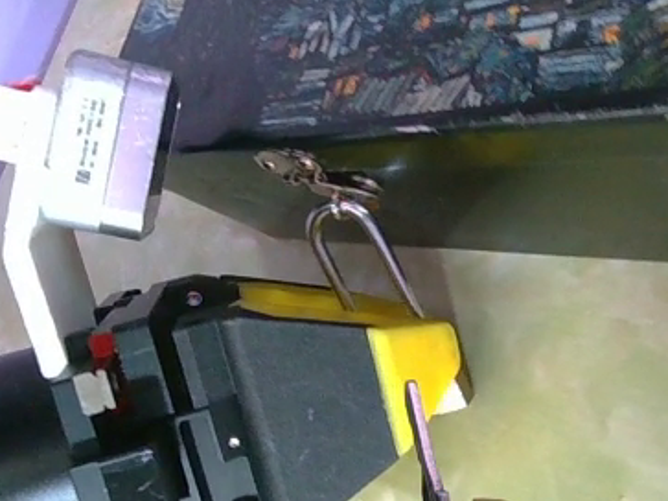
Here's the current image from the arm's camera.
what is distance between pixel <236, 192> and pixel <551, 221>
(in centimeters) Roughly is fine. 12
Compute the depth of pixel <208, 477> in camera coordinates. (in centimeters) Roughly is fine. 18
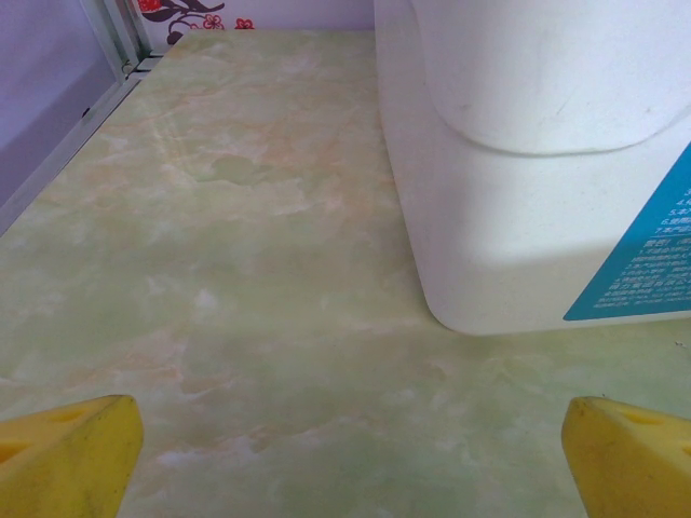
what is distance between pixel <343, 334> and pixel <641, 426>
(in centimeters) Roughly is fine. 12
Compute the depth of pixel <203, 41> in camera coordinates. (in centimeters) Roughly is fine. 40
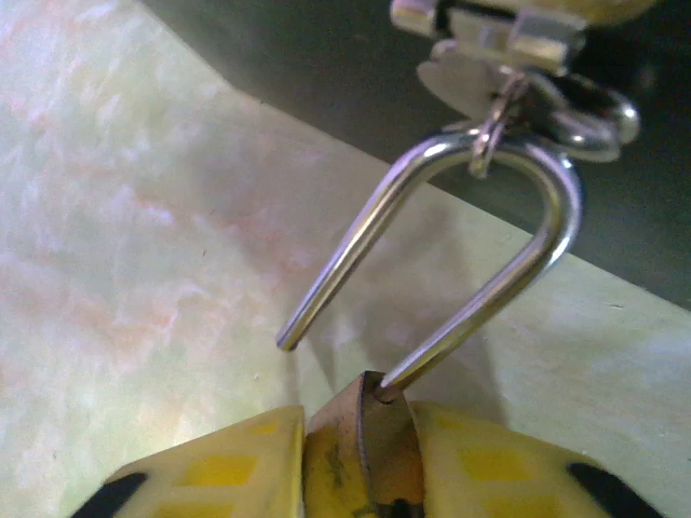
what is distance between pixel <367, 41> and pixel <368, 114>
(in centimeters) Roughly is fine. 3
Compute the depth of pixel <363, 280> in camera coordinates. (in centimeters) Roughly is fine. 11
